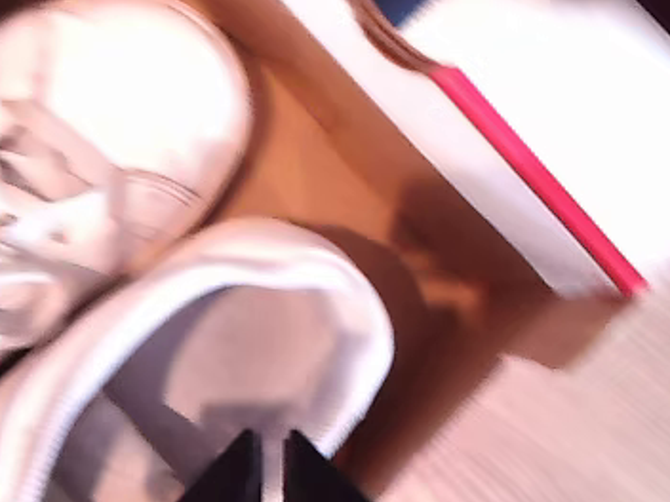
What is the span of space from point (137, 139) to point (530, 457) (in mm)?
196

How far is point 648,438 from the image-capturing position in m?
0.362

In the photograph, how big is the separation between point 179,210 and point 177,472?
9.2cm

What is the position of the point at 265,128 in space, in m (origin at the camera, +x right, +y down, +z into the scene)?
(-0.026, -0.047, 0.327)

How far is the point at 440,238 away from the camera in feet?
1.033

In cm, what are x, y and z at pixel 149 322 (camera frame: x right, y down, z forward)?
(-5.3, 2.1, 24.5)

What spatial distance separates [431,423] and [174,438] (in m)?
0.090

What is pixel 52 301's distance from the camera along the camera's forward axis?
0.891 feet

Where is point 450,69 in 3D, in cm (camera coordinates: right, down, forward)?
(3.0, -4.7, 23.0)

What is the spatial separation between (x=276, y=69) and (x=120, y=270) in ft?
0.305

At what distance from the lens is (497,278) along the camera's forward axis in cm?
29.6

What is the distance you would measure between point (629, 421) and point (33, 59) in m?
0.267

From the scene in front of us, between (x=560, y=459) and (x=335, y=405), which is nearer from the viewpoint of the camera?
(x=335, y=405)

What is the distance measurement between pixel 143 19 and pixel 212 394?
0.129 metres

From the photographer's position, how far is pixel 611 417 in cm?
36.0

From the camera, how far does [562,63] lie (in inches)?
14.58

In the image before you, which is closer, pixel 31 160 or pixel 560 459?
pixel 31 160

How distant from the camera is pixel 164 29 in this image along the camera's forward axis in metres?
0.285

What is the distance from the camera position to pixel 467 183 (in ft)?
0.851

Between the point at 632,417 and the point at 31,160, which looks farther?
the point at 632,417

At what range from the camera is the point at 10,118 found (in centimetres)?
27.9
